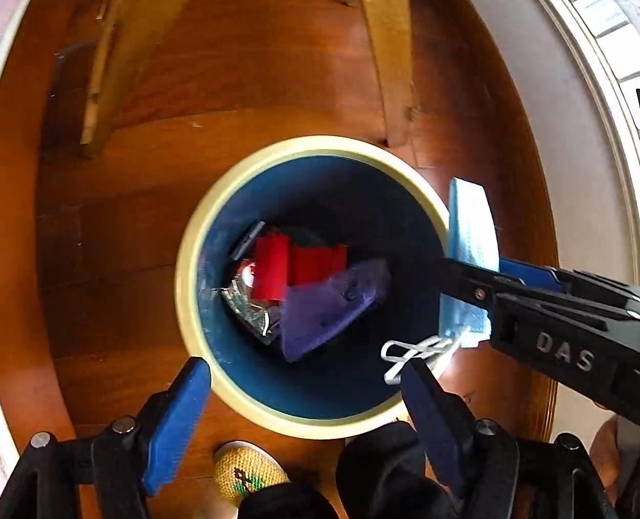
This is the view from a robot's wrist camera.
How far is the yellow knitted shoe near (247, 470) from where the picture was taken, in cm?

38.7 cm.

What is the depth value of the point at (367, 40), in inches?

21.8 in.

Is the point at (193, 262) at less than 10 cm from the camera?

No.

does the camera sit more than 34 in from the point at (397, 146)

No.

